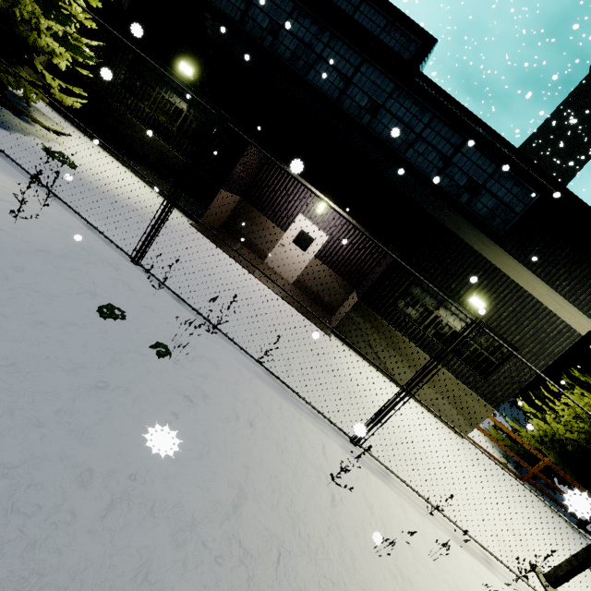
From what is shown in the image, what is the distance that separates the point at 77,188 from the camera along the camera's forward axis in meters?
6.61

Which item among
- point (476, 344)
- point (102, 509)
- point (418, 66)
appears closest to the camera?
point (102, 509)

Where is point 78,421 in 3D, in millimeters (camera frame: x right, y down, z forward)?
(-1998, 1158, 2715)

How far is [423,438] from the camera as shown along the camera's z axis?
26.4 ft

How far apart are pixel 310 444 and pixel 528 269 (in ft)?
28.7

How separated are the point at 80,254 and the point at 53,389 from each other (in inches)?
109

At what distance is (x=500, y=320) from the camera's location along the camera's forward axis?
373 inches

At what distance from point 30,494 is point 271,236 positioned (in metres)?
10.8

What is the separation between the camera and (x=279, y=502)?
3.41 metres

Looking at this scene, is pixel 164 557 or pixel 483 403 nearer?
pixel 164 557

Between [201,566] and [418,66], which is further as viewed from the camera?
[418,66]

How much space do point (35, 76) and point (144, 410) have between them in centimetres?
1369

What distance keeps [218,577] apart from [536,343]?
429 inches

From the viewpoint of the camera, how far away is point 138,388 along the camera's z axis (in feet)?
11.2

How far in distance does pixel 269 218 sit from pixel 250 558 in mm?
10847

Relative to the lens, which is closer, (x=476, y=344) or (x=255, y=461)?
(x=255, y=461)

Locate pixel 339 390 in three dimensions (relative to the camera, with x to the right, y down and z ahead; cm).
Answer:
(104, 225, 701)

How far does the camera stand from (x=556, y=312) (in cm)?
918

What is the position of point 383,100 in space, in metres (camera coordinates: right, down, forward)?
(2.68, -5.94, 8.98)

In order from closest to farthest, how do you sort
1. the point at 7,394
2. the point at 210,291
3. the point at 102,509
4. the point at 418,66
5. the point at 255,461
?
1. the point at 102,509
2. the point at 7,394
3. the point at 255,461
4. the point at 210,291
5. the point at 418,66

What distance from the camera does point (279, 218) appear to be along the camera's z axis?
12.0 m

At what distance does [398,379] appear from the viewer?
34.0ft

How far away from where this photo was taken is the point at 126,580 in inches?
81.5
